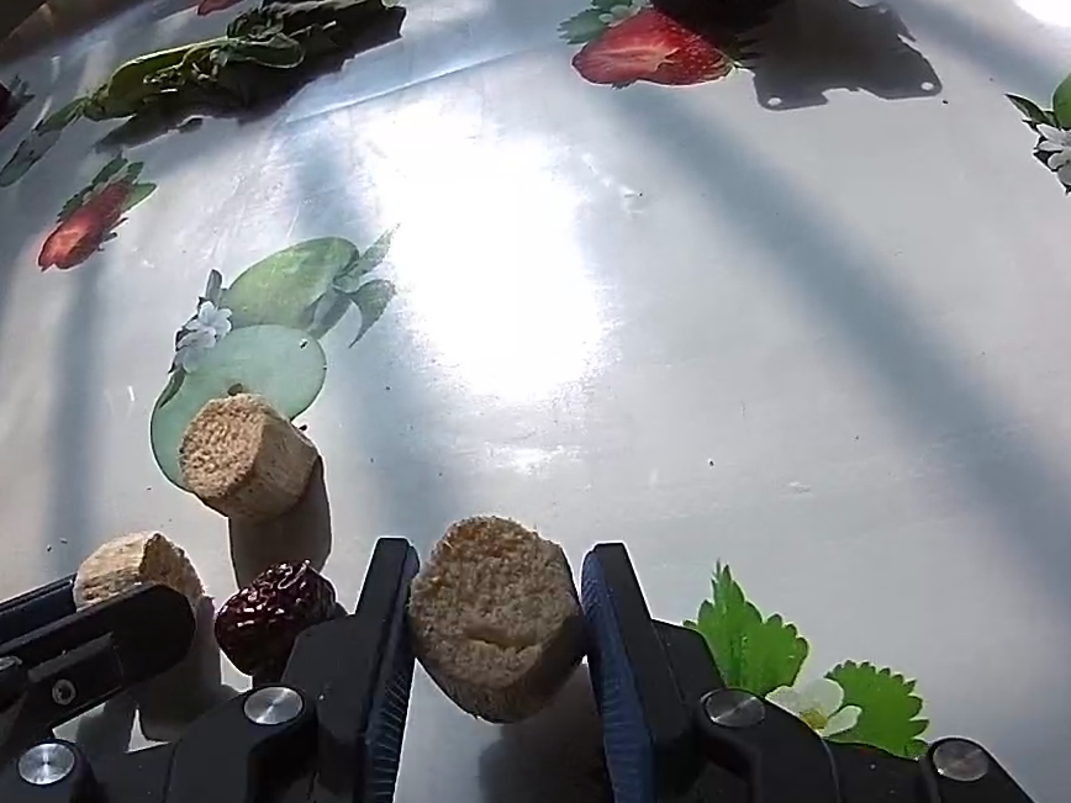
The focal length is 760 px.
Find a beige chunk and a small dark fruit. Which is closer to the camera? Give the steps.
Beige chunk: at (492, 606), depth ≈ 10.4 cm
Small dark fruit: at (259, 623), depth ≈ 14.0 cm
Comparison: 10.4 < 14.0
Closer to the camera: beige chunk
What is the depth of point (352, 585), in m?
0.155
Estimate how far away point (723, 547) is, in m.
0.133
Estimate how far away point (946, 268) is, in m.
0.150
